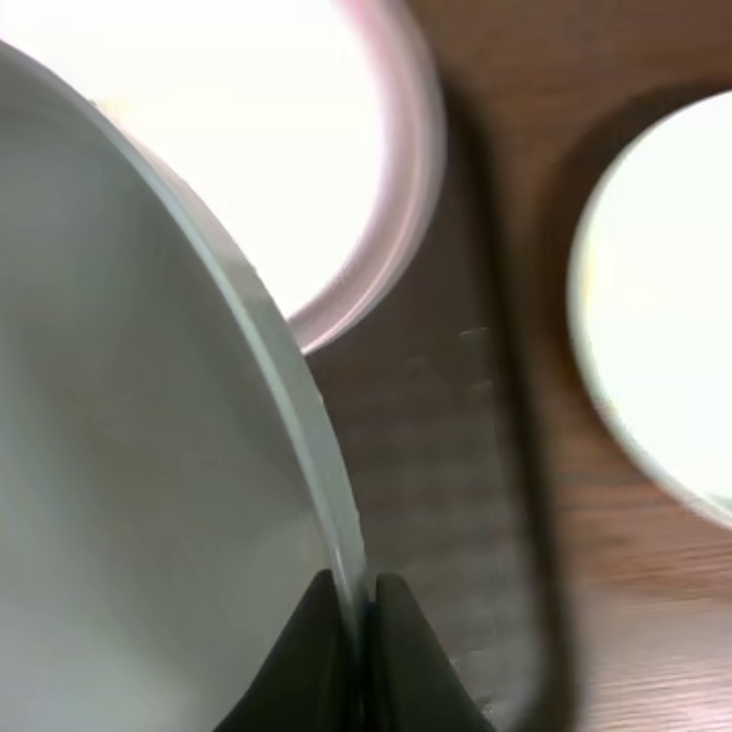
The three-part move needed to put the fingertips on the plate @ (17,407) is 68 millimetres left, 8 millimetres up and 44 millimetres forward.
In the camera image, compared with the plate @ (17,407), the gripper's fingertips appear lower.
